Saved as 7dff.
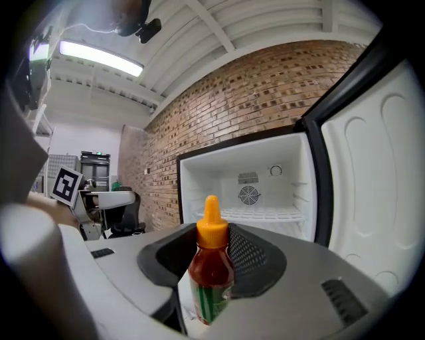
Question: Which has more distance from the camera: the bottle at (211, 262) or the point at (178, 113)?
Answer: The point at (178, 113).

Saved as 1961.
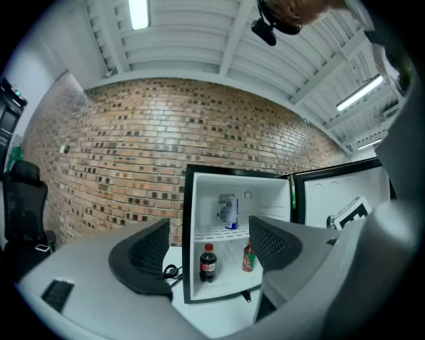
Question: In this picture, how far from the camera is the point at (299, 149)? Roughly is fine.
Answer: Approximately 1.1 metres.

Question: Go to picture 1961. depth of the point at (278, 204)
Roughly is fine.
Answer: Approximately 0.4 metres.

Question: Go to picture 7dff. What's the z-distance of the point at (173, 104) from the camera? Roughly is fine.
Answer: Approximately 1.4 metres.

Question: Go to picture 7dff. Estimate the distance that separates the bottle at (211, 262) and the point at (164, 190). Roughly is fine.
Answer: Approximately 1.4 metres.

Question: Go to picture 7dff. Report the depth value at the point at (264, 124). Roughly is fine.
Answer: Approximately 0.6 metres.

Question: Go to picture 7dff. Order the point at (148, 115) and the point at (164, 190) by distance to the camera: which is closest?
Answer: The point at (164, 190).

